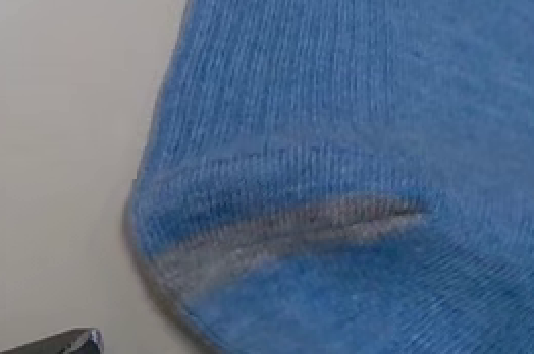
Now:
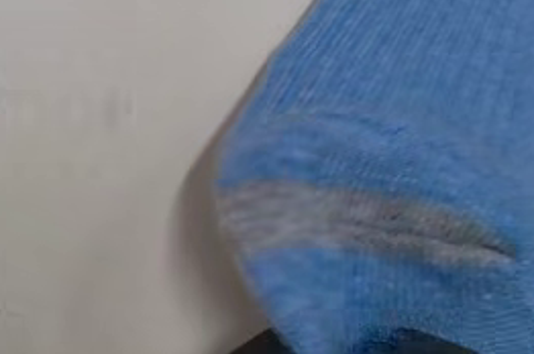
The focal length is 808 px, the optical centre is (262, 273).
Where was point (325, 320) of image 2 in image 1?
moved
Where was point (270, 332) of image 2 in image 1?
on the gripper
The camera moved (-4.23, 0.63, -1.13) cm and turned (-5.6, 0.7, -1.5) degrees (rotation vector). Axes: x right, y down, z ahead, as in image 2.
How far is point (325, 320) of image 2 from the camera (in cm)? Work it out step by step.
Match in image 1: it moved, so can't triangulate
Depth by eye ≈ 9.5 cm
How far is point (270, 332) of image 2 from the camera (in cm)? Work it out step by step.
Match in image 1: it moves with the camera, so can't triangulate
Depth by eye ≈ 9.6 cm
